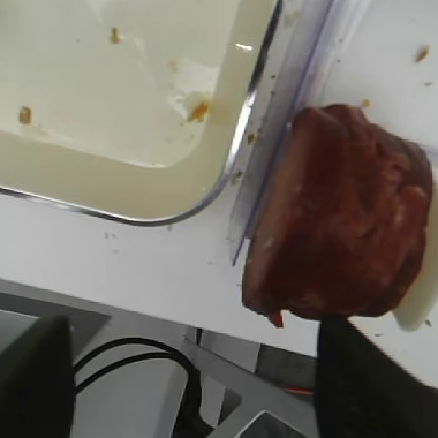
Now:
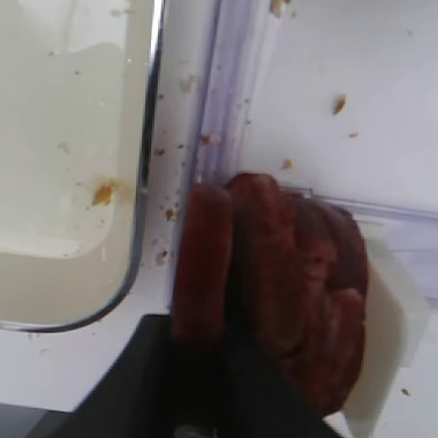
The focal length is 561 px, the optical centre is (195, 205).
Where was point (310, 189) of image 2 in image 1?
[383, 127]
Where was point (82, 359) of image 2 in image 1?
[149, 262]
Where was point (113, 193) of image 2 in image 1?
[206, 112]
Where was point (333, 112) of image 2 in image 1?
[415, 60]
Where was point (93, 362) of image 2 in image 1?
[158, 267]
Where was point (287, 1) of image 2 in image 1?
out of view
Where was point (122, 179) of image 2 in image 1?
[217, 100]
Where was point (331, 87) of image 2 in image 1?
[417, 38]
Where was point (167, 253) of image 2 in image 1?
[242, 174]
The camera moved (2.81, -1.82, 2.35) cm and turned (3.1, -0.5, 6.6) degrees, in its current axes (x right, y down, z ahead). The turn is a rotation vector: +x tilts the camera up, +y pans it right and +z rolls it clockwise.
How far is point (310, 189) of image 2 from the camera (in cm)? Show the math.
In image 1: (383, 127)
Lens distortion: small
Without the rotation = (383, 127) rotated by (-3.1, 0.5, -6.6) degrees = (379, 136)
Parallax in x = 379 − 310 = 69 px
Pixels from centre = 379 − 195 = 184 px
Depth = (focal length × move right − pixels from centre × move ahead) / parallax = (561 × 2.81 − 184 × 2.35) / 69 = (1576.41 − 432.4) / 69 = 1144.01 / 69 = 16.6 cm
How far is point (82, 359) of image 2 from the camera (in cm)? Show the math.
In image 1: (149, 262)
Lens distortion: small
Without the rotation = (149, 262) rotated by (-3.1, 0.5, -6.6) degrees = (162, 297)
Parallax in x = 162 − 82 = 80 px
Pixels from centre = 162 − 195 = -33 px
Depth = (focal length × move right − pixels from centre × move ahead) / parallax = (561 × 2.81 − (-33) × 2.35) / 80 = (1576.41 − (-77.55)) / 80 = 1653.96 / 80 = 20.7 cm
